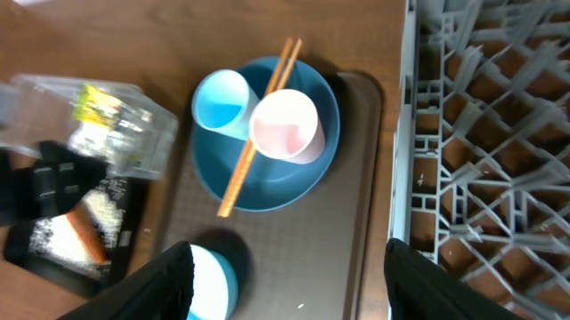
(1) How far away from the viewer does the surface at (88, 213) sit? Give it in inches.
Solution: Depth: 19.9 in.
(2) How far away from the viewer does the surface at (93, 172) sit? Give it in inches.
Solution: Depth: 11.4 in.
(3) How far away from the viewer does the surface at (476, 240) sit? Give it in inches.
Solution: Depth: 11.3 in.
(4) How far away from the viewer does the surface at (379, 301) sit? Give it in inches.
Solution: Depth: 12.4 in.
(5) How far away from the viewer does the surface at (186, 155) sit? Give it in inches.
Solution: Depth: 17.9 in.
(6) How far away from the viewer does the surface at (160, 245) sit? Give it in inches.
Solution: Depth: 17.1 in.
